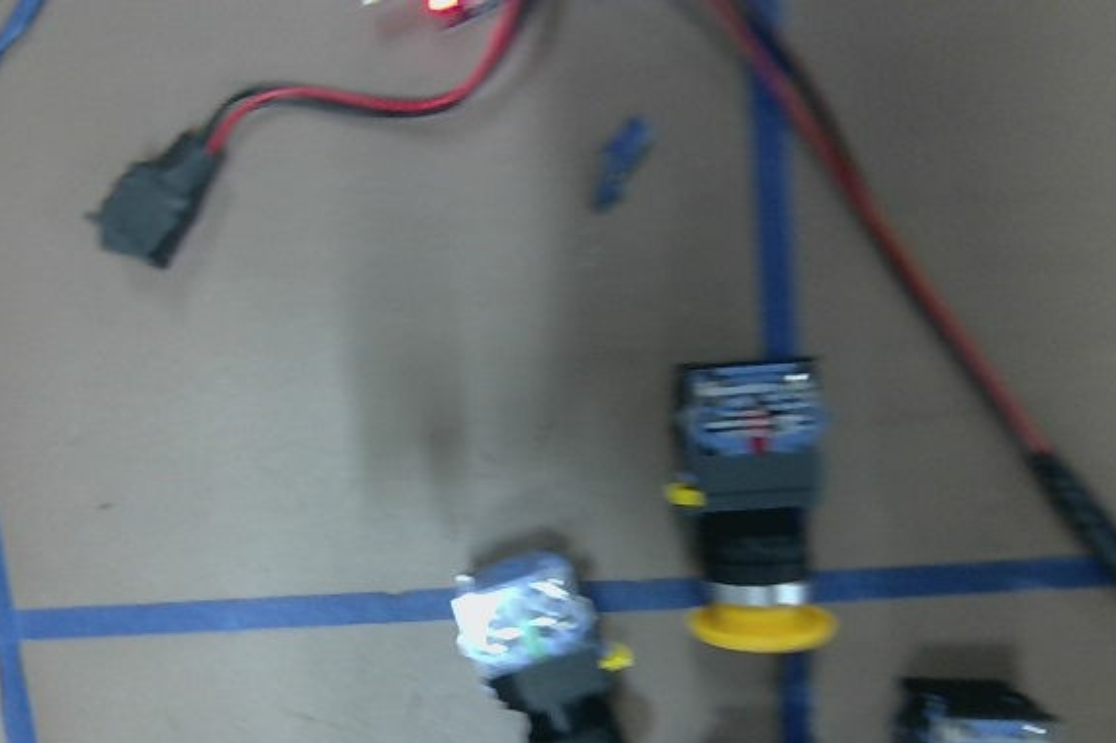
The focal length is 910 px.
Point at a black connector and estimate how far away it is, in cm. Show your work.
Location: (151, 206)
Edges: (124, 252), (191, 133)
Size in pixels = √((191 - 124)² + (252 - 133)²) = 137 px
Physical size ≈ 3.7 cm
Depth = focal length · physical size / size in pixels = 910 · 3.7 / 137 = 24.6 cm
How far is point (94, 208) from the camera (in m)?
0.26
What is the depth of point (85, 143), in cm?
25.5
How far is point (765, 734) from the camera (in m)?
0.28
